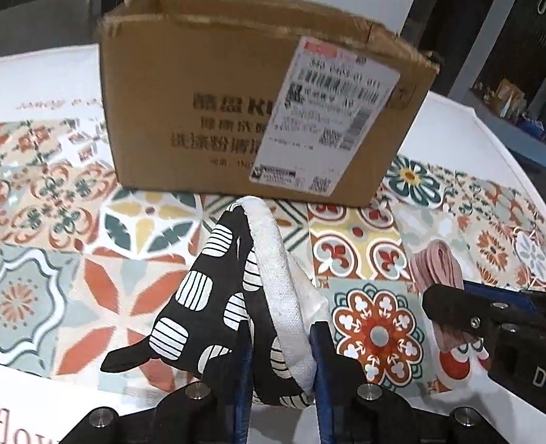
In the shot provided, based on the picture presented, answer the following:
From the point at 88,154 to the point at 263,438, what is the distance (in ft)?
0.979

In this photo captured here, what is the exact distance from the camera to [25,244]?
20.7 centimetres

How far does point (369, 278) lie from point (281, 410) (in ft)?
0.413

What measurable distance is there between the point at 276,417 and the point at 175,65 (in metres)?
0.225

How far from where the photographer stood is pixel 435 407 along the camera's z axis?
0.597 feet

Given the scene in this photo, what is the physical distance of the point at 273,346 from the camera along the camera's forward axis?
0.104m

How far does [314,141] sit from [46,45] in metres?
0.680

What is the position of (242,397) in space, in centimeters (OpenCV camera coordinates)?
(-0.8, 4.7, 7.7)

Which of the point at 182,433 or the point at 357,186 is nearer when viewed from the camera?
the point at 182,433

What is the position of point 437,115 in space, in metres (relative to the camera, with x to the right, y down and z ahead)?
(0.306, -0.207, 0.528)

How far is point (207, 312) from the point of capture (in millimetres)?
109

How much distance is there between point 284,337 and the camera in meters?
0.100

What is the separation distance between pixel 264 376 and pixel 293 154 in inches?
6.88

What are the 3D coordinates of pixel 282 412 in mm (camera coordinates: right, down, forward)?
(5, 114, 170)

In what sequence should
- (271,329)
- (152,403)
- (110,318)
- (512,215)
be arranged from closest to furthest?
(271,329), (152,403), (110,318), (512,215)

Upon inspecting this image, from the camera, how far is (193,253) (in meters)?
0.235

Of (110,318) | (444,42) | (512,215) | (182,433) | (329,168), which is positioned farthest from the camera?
(444,42)

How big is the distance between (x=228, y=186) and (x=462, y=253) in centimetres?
24.1

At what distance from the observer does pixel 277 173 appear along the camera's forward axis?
25.8 cm

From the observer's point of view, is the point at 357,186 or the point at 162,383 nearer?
the point at 162,383

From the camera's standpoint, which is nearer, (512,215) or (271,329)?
(271,329)

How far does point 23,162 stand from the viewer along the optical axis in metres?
0.265

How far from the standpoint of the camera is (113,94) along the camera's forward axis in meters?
0.190
